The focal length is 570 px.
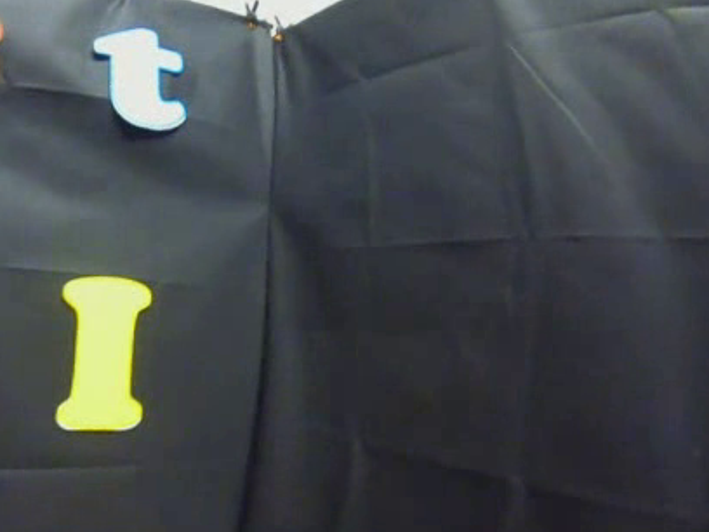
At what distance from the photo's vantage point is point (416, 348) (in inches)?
36.43

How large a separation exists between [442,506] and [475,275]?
1.297 feet

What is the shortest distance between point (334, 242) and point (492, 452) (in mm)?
546

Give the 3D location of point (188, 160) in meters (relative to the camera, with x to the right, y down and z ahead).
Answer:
(-0.326, -0.251, 1.107)

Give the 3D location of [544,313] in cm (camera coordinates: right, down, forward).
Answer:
(28.3, 6.1, 78.1)

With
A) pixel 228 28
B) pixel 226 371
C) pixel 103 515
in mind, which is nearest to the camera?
pixel 103 515

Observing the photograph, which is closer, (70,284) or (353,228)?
(70,284)

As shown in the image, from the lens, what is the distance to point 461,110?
0.950m

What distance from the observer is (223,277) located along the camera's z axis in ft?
3.512

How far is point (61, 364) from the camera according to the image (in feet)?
2.550

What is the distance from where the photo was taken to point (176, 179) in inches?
42.05

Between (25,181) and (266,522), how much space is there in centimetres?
86.9

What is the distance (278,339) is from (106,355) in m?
0.381

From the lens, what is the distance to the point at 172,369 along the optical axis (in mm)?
926

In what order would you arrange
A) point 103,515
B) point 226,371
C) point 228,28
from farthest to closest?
point 228,28, point 226,371, point 103,515

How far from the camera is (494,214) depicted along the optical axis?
2.874 feet

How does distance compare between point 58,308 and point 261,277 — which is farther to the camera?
point 261,277

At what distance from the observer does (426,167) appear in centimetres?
99.3

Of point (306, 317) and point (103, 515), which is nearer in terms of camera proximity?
point (103, 515)

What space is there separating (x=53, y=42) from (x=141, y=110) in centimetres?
25.2

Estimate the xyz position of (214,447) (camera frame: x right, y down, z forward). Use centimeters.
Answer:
(-24.4, 37.8, 95.3)

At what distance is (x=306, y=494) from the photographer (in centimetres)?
98.7

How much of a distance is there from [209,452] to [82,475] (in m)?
0.251
